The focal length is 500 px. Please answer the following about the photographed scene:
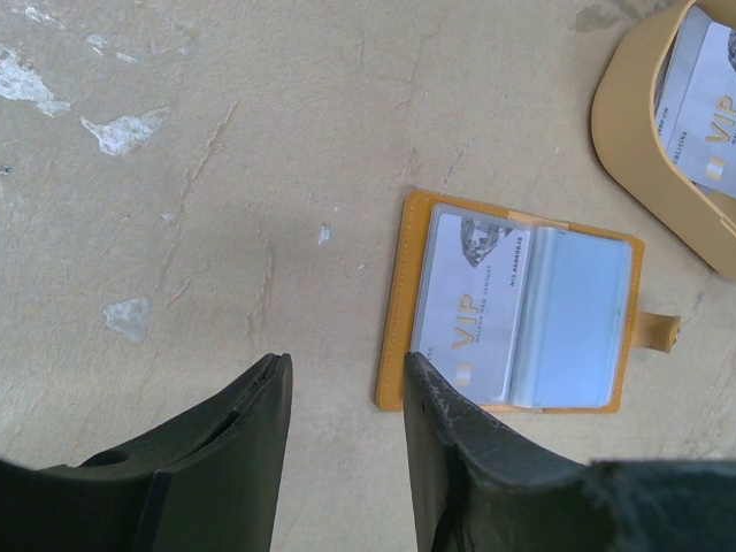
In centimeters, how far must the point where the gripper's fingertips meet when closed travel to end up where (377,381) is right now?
8.6

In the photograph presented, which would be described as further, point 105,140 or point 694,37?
point 694,37

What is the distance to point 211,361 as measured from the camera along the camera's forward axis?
0.666ft

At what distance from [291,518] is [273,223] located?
0.132 meters

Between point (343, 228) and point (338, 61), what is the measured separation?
72mm

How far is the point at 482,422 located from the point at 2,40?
19.8cm

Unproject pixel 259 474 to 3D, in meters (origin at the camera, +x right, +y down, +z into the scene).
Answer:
(-0.023, 0.041, 0.102)

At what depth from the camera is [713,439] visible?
33.5 centimetres

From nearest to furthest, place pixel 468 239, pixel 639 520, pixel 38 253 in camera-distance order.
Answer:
pixel 639 520, pixel 38 253, pixel 468 239

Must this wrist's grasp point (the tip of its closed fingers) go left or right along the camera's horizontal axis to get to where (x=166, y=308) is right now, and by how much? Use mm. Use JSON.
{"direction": "left", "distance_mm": 73}

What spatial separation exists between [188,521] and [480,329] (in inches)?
7.71

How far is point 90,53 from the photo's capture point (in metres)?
0.180

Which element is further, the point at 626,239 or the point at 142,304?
the point at 626,239

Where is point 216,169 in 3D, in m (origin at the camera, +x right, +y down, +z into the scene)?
(-0.061, -0.043, 0.199)

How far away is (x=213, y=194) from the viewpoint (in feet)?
0.653

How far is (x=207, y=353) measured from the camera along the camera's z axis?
0.202m

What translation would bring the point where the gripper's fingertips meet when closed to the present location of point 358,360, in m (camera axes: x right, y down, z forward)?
(0.002, 0.013, 0.080)

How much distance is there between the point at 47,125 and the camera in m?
0.176

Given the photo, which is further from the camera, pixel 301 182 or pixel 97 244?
pixel 301 182

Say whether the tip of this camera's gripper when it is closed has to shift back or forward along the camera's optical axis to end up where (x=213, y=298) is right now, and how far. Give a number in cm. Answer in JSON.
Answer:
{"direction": "forward", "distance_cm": 5.4}

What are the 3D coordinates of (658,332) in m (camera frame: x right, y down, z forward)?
(0.166, 0.033, 0.280)

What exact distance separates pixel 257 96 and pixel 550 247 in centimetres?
16.0

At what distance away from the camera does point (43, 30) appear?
0.174 meters

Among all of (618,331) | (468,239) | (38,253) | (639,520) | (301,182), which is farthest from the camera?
(618,331)

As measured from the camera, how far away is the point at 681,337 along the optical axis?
0.314 m

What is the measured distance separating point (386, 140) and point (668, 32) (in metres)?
0.149

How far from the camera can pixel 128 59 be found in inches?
7.26
